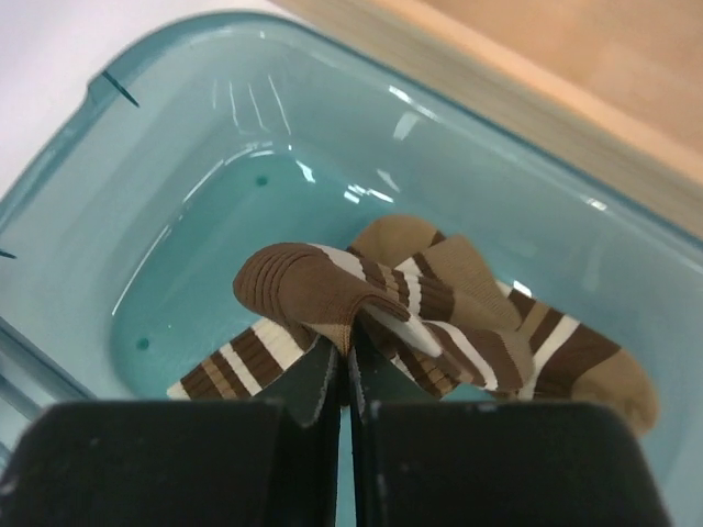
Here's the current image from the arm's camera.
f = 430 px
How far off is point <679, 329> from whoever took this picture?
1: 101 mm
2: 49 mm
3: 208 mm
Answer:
3
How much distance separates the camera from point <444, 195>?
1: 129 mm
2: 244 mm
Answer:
2
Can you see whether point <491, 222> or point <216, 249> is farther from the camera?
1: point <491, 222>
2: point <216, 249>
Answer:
2
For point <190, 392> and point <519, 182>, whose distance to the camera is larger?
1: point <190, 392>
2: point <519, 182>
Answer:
1
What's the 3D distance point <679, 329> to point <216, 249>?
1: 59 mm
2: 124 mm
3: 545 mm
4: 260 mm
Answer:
4
